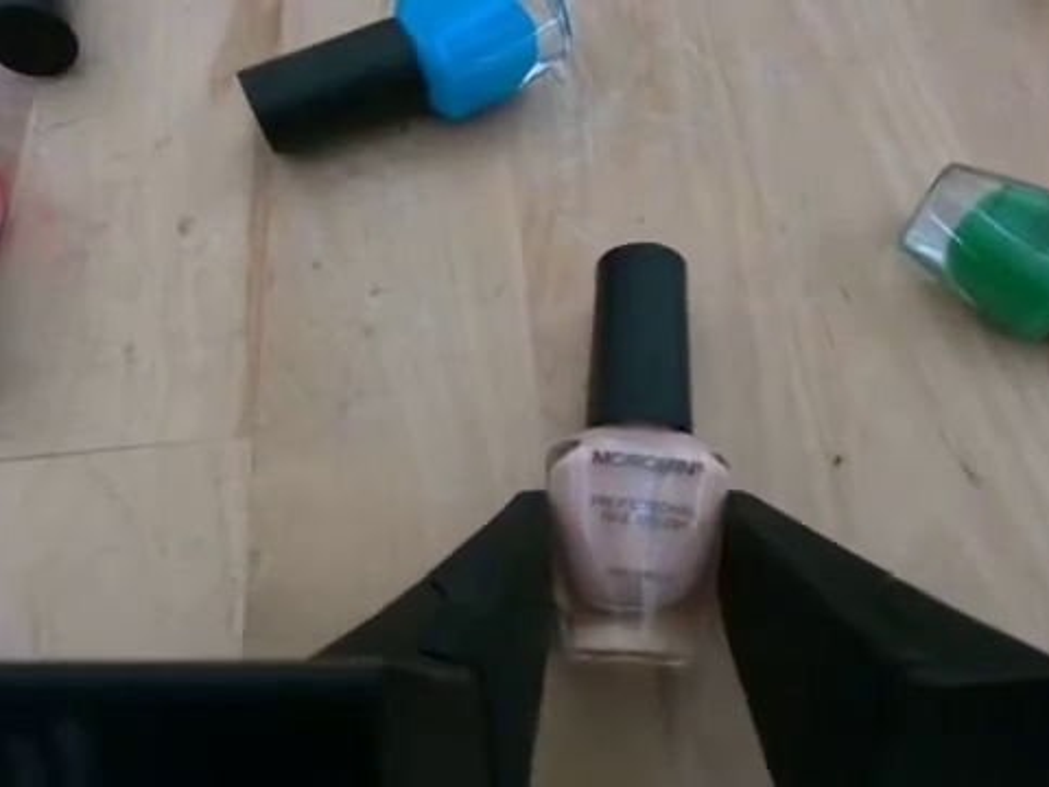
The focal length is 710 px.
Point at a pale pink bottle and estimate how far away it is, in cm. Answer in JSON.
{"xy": [637, 479], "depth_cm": 9.3}
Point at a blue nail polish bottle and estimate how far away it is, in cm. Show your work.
Pixel: (438, 62)
Opposite edges: (247, 95), (571, 33)
Size in pixels = √((571 − 247)² + (95 − 33)²) = 330 px
Physical size ≈ 6.2 cm
Depth = focal length × physical size / size in pixels = 710 × 6.2 / 330 = 13.3 cm
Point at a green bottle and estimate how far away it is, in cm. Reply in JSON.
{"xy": [1010, 241], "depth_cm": 11.5}
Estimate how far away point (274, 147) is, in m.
0.127
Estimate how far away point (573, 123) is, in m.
0.139
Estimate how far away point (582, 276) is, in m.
0.126
